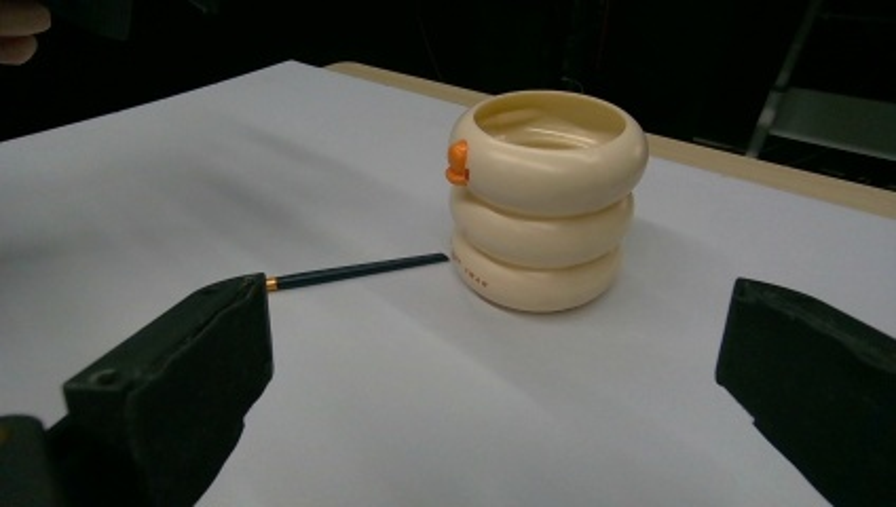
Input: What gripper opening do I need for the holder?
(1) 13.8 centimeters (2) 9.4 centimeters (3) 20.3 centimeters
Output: 2
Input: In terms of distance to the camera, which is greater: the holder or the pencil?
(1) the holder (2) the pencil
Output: 2
